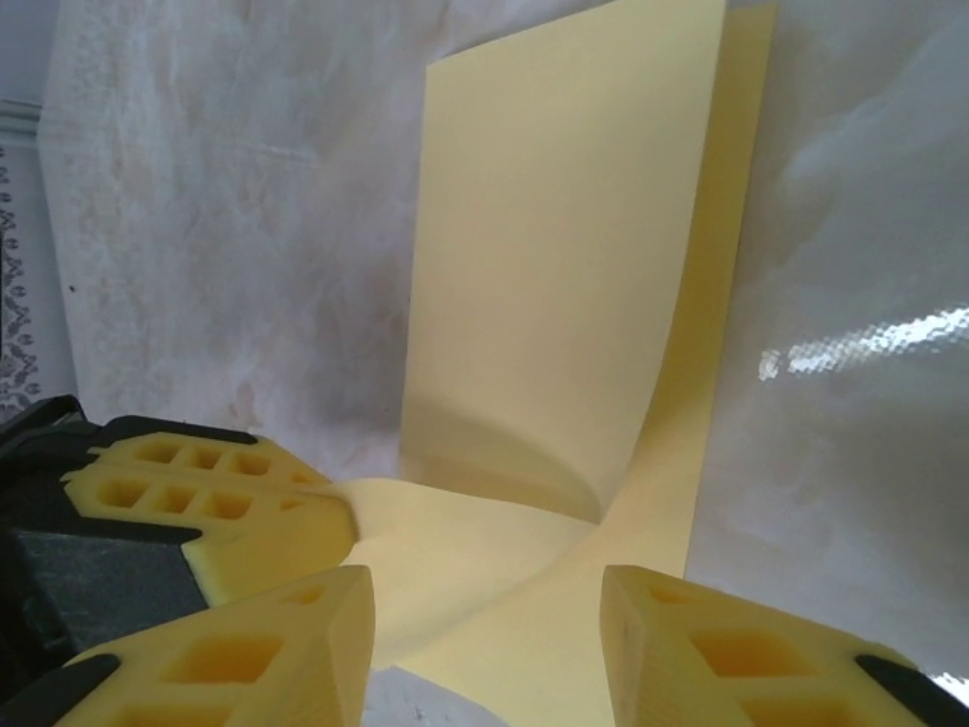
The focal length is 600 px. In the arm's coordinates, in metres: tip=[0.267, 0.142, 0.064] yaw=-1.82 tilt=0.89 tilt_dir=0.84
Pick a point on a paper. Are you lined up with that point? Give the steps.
Paper: at (567, 124)
Going straight down, the gripper lands at: (673, 515)
Error right in the image ≈ -0.028 m
Error up in the image ≈ 0.090 m
Image right, in the arm's axes = (cos(yaw), sin(yaw)) = (cos(-1.82), sin(-1.82)) = (-0.247, -0.969)
Image up, in the arm's axes = (-sin(yaw), cos(yaw)) = (0.969, -0.247)
Move = error right × image right + error up × image up = -0.028 × (-0.247, -0.969) + 0.090 × (0.969, -0.247) = (0.094, 0.005) m
Goal = tip + move = (0.267, 0.142) + (0.094, 0.005) = (0.361, 0.147) m
Distance to move = √(0.094² + 0.005²) = 0.094 m
Lined up (within 0.02 m)? 0.094 ≥ 0.02, so no
